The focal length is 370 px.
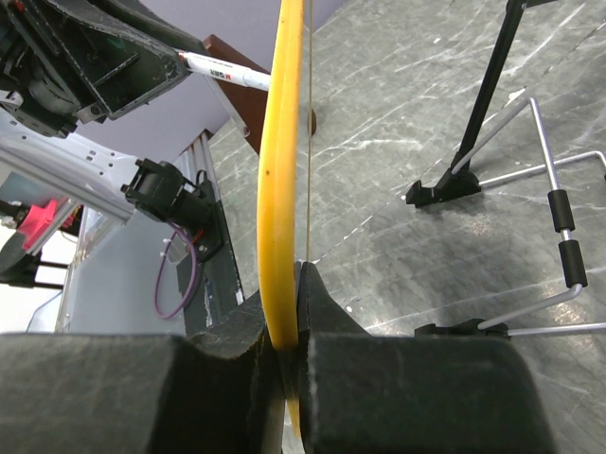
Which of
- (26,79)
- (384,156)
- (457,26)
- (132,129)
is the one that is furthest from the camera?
(132,129)

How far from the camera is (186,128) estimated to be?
877 mm

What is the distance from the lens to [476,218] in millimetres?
365

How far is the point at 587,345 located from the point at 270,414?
0.288 metres

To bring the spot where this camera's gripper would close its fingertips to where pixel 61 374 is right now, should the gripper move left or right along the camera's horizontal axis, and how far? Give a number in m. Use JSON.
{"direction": "left", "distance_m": 0.016}

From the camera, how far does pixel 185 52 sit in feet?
0.712

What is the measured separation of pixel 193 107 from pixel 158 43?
67.5 cm

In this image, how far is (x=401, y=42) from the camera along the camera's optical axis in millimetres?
575

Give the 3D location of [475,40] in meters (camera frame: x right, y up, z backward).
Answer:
(0.215, 0.240, -0.479)

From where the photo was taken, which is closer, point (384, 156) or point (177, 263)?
point (384, 156)

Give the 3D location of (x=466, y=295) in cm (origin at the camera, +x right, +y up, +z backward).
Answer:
(14.2, -6.4, -33.7)

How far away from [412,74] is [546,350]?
39.5cm

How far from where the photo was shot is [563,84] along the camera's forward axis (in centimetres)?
37.3

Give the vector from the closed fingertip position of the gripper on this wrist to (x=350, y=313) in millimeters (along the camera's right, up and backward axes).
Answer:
(49, -78, -255)

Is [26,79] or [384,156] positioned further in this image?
[384,156]

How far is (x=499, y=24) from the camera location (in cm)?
46.6

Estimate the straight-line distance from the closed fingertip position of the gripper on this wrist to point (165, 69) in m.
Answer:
0.157

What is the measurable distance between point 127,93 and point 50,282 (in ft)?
6.541

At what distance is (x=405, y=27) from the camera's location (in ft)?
1.925

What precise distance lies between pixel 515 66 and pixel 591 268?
0.830ft

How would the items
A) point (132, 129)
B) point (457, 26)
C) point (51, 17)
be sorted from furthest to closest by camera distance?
1. point (132, 129)
2. point (457, 26)
3. point (51, 17)

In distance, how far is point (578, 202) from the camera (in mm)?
315

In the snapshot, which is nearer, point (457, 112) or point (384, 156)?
point (457, 112)

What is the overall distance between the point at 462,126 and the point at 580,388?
0.285 m

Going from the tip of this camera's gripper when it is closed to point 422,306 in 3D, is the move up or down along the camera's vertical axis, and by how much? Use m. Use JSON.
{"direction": "down", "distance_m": 0.060}

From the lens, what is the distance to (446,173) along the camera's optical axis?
0.369 meters

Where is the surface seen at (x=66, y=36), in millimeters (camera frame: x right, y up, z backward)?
(-155, 120, -234)
